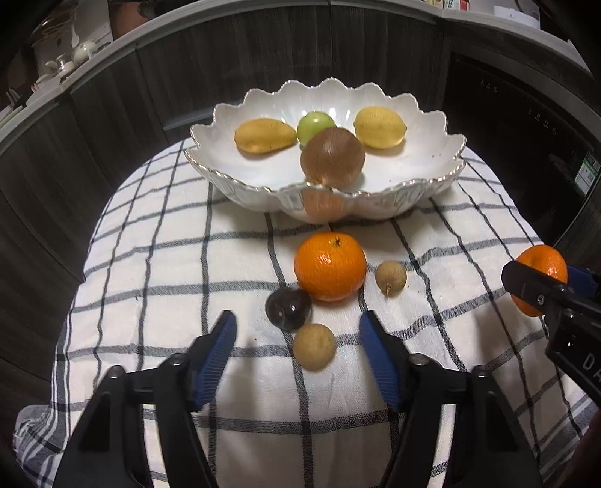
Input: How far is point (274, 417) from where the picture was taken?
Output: 4.4 in from the camera.
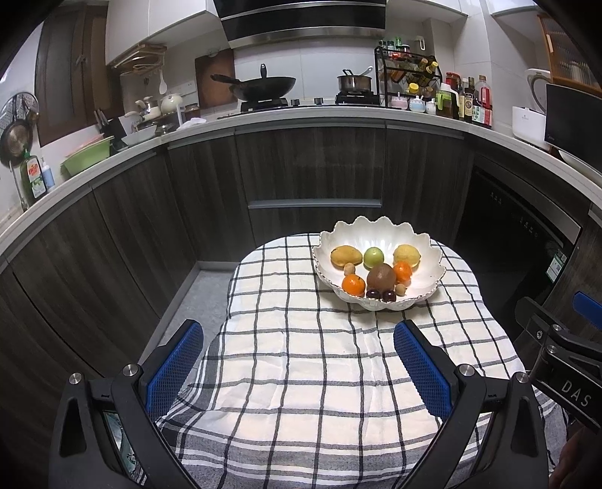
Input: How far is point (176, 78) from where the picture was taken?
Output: 41.4 in from the camera.
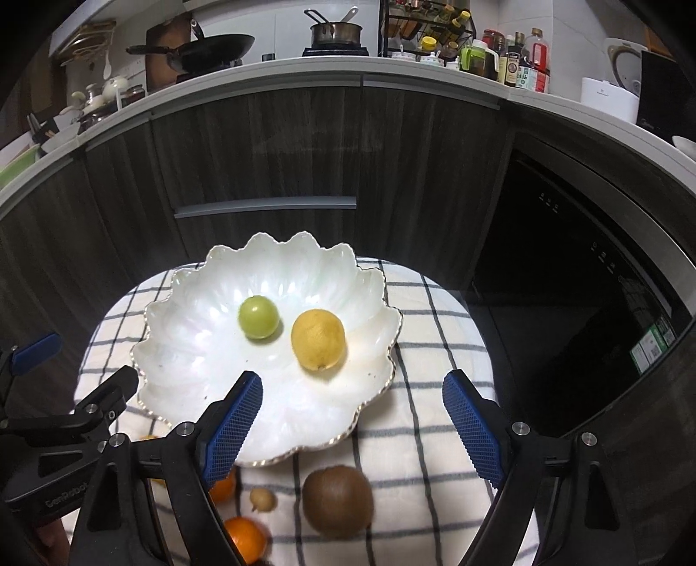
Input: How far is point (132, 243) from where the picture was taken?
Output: 30.0 in from the camera.
